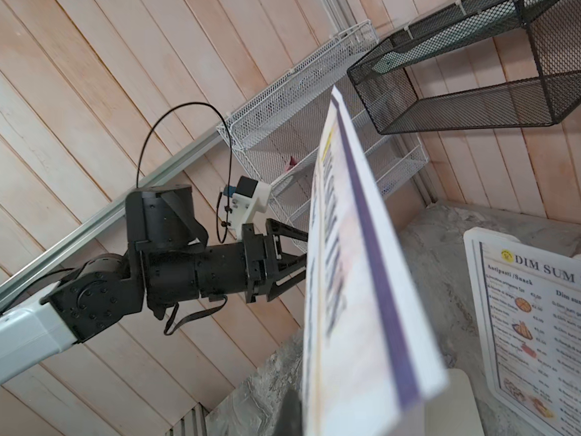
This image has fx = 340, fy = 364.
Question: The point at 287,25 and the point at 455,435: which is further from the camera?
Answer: The point at 287,25

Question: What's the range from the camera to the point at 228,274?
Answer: Approx. 37.9 cm

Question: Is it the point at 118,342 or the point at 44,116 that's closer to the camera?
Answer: The point at 44,116

